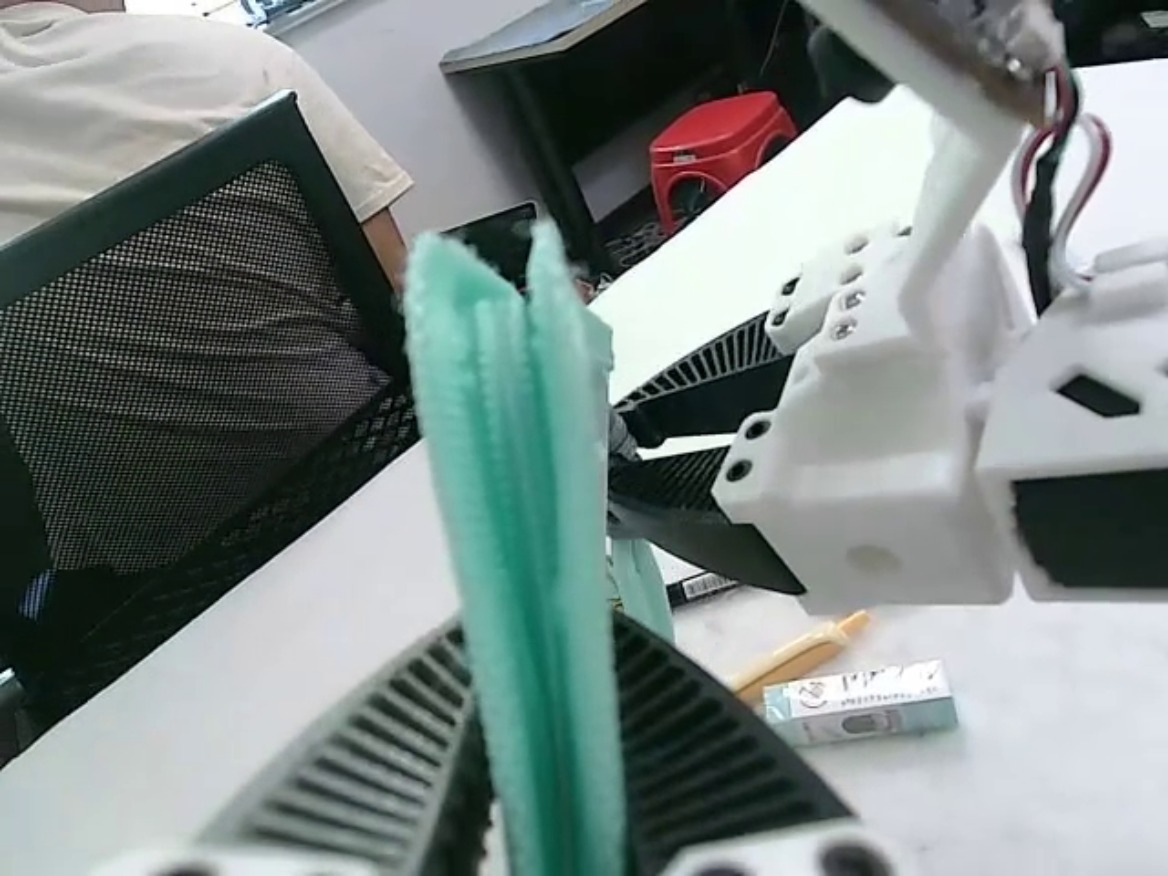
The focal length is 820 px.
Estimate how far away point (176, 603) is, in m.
0.732
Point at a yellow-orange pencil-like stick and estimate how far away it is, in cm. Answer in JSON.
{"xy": [803, 654], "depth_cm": 29.9}
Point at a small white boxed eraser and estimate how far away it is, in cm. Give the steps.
Position in the image: (858, 701)
Opposite edges: (851, 672), (860, 740)
Size in the image = sqrt((860 - 851)^2 + (740 - 672)^2) = 69 px
Actual size ≈ 2.1 cm
Depth = focal length * actual size / size in the image = 820 * 2.1 / 69 = 25.0 cm
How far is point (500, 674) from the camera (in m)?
0.091
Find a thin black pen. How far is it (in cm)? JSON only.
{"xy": [703, 588], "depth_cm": 34.6}
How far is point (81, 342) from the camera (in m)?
0.657
